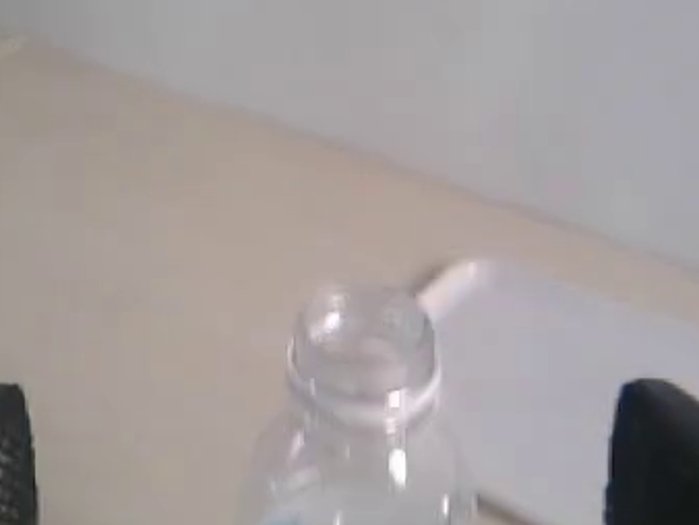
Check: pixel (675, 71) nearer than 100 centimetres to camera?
yes

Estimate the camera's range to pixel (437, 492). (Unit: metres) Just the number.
0.282

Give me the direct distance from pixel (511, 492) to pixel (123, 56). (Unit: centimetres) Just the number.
62.4

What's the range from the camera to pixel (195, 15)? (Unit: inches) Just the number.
35.2

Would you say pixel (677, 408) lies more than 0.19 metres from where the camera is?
no

